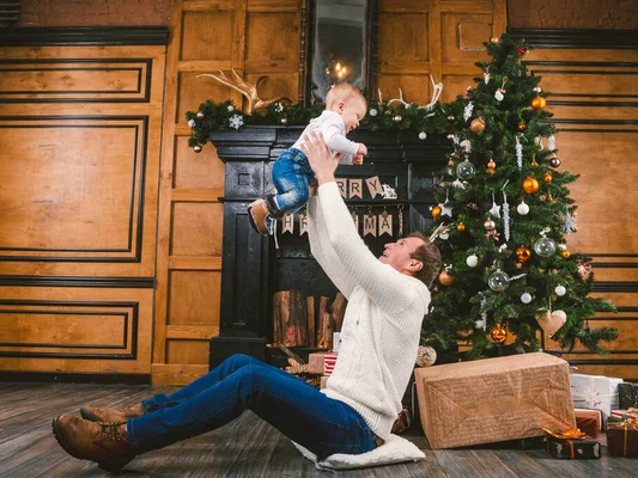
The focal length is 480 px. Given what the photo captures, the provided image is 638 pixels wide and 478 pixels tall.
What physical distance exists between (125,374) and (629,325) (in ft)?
13.9

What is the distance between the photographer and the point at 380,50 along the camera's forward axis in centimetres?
428

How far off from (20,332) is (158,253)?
135 centimetres

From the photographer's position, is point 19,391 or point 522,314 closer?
point 522,314

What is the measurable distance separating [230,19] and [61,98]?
5.55 ft

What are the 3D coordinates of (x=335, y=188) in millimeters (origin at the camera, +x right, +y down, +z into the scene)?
(57, -171, 1616)

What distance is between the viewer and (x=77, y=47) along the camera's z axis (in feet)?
14.7

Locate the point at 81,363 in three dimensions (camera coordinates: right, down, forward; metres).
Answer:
(-1.99, 1.05, 4.08)

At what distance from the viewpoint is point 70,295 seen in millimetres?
4170

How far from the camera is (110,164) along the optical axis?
431 cm

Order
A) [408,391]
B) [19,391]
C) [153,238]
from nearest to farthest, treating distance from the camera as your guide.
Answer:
[408,391], [19,391], [153,238]

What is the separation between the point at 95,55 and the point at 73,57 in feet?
0.65

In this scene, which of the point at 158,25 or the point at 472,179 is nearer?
the point at 472,179

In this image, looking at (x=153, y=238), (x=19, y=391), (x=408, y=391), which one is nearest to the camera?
(x=408, y=391)

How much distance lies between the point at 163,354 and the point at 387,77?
3.08 m

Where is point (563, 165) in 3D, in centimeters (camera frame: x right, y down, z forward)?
(214, -64, 415)

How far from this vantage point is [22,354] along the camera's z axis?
412 centimetres

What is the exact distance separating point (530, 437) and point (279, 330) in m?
2.10

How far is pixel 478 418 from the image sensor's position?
2.11 metres

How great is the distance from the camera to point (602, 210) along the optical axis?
4.11m

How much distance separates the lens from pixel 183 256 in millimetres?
4142

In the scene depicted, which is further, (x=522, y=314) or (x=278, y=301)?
(x=278, y=301)

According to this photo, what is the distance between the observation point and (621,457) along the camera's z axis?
1.98 meters
